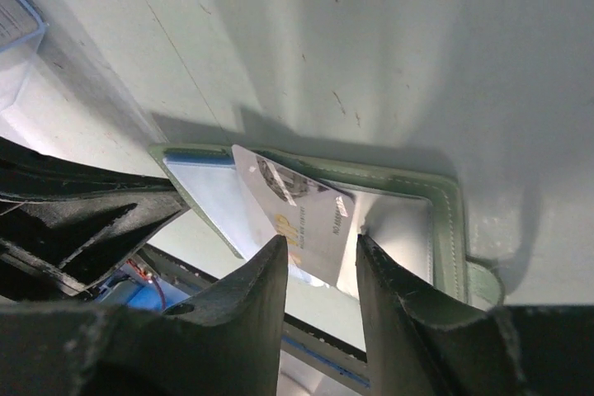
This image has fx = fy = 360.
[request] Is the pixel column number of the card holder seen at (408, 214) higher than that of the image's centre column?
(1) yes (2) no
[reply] (1) yes
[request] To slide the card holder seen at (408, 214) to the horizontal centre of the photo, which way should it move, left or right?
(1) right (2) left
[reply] (2) left
